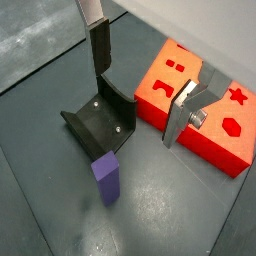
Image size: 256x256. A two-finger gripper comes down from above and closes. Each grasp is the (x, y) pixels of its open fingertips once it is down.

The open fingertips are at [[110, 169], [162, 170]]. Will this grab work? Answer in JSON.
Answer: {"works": false, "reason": "finger_hits_object"}

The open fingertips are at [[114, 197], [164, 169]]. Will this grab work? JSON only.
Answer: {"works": false, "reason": "slips"}

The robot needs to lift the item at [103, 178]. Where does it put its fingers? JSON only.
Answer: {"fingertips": [[86, 192], [127, 163]]}

